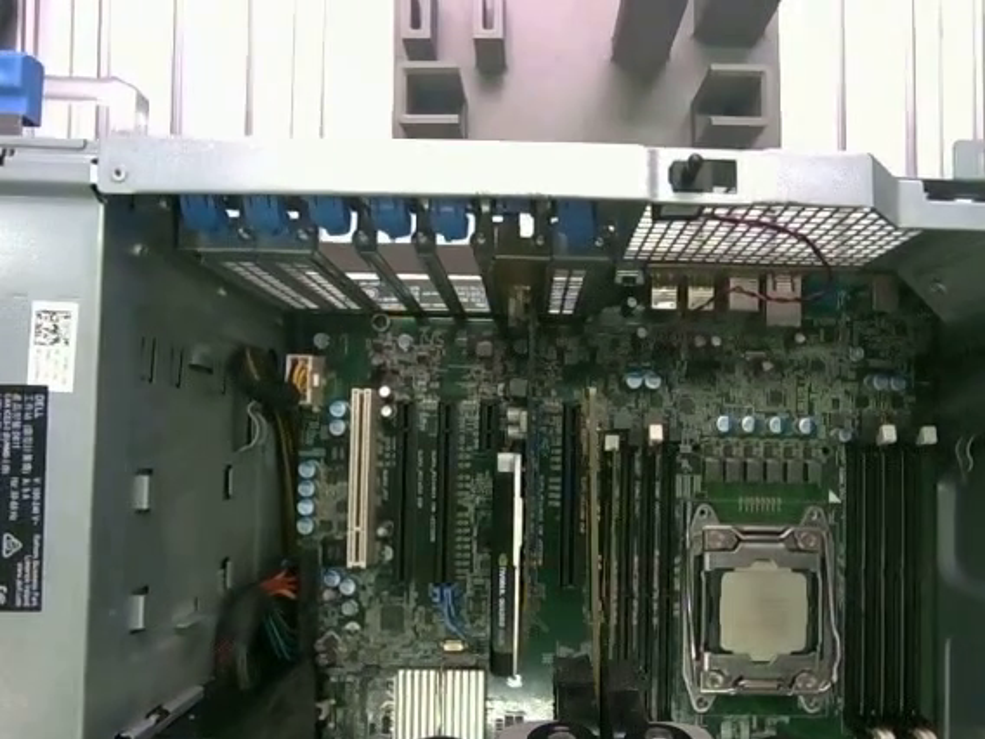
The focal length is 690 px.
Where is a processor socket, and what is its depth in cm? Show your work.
Position in the image: (760, 634)
Edge pixels: (762, 526), (762, 694)
Apparent span = 694 − 526 = 168 px
Real span ≈ 8.2 cm
Distance = focal length × real span ÷ apparent span = 690 × 8.2 ÷ 168 = 33.7 cm
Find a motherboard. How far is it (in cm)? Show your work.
Position in the image: (680, 498)
Edge pixels: (298, 531), (927, 527)
Apparent span = √((927 − 298)² + (531 − 527)²) = 629 px
Real span ≈ 31.2 cm
Distance = focal length × real span ÷ apparent span = 690 × 31.2 ÷ 629 = 34.2 cm
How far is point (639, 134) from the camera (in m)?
0.365
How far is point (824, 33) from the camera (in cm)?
37.5
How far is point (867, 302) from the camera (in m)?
0.339
